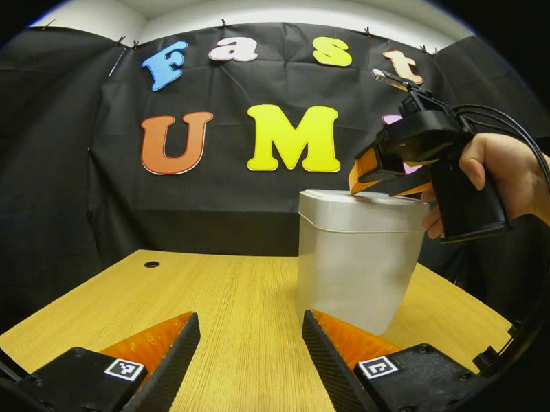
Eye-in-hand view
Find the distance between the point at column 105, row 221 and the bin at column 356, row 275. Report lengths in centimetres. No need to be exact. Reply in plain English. In the real scene, the point at column 105, row 221 and the bin at column 356, row 275 are separated by 88 cm, point to point.
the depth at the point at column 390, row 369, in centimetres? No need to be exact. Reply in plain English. Measured from the camera, the point at column 390, row 369 is 6 cm away.
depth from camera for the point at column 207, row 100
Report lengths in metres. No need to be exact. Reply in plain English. Looking through the camera, the point at column 207, row 100 is about 0.72 m away.
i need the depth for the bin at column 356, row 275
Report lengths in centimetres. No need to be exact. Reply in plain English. The camera is separated from the bin at column 356, row 275 by 27 cm.
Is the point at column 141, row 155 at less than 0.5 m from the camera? no
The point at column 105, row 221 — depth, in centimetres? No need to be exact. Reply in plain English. The point at column 105, row 221 has a depth from the camera of 68 cm.
